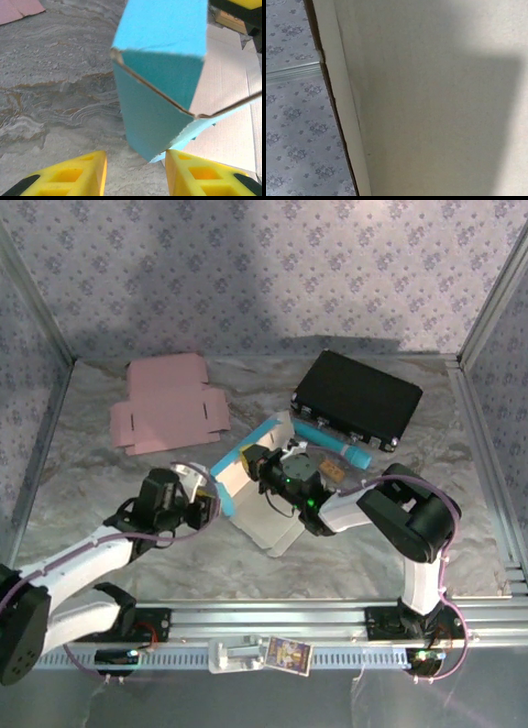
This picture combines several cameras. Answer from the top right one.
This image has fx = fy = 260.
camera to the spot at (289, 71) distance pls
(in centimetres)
I'd estimate 72.0 cm.

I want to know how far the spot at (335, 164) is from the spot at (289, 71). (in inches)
approx 11.7 in

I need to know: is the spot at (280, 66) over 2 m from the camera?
no

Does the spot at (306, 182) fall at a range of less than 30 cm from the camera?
no

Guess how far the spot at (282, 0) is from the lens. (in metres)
About 0.524 m from the camera.

